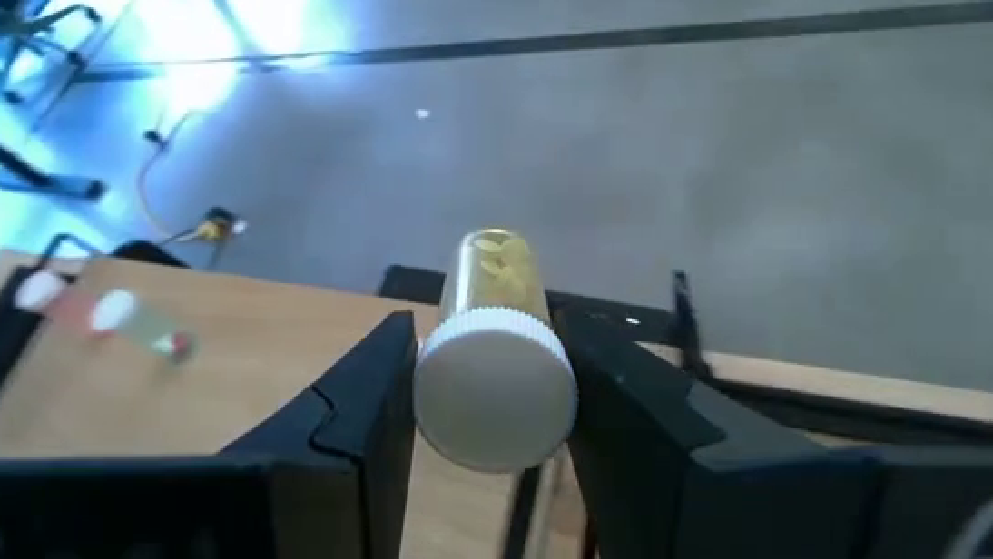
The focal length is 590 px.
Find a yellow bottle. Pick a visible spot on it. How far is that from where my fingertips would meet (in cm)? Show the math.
Where the fingertips would meet: pixel (492, 334), depth ≈ 10.9 cm
Yellow bottle: pixel (494, 351), depth ≈ 8.5 cm
Ahead = object depth - fingertip depth = 8.5 - 10.9 = -2.4 cm
Right of the fingertips ≈ -0.2 cm
Down from the fingertips ≈ -0.2 cm
Straight-line distance = √(ahead² + right² + down²) = √((-2.4)² + (-0.2)² + (-0.2)²) = 2.4 cm
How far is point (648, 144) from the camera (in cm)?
151.3
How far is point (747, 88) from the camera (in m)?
1.503
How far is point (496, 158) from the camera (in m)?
1.668
